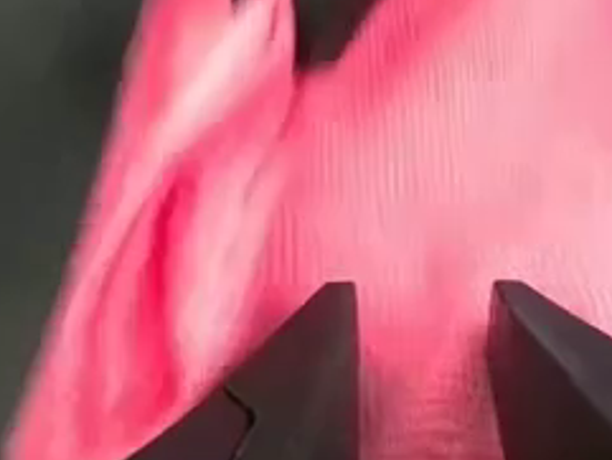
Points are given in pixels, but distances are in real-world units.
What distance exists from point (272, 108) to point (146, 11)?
7.6 centimetres

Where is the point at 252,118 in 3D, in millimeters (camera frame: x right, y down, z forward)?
(-8, -18, 133)

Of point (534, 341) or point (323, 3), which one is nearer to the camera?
point (534, 341)

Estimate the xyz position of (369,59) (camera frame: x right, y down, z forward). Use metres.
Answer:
(0.012, -0.032, 0.151)

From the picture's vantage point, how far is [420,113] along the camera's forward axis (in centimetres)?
14.7

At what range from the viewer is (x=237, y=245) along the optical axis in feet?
0.415

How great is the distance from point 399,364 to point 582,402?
1.95 inches

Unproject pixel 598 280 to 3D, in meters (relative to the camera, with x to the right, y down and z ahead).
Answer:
(0.048, 0.008, 0.134)

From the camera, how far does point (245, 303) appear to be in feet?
0.399

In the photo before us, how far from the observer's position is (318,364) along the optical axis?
0.265 ft

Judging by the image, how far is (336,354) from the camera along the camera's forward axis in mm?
84

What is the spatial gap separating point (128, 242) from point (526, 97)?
0.258ft

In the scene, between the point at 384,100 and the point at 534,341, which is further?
the point at 384,100

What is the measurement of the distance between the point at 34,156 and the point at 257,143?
6.1 centimetres

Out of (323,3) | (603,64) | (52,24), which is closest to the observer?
(323,3)

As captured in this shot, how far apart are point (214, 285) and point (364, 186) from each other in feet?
0.103

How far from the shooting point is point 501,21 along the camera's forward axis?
162mm

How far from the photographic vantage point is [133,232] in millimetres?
125

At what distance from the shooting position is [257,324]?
0.121 meters

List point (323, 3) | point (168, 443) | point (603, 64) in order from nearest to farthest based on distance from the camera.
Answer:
point (168, 443)
point (323, 3)
point (603, 64)

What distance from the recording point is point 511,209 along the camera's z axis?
0.456ft

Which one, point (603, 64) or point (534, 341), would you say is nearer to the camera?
point (534, 341)
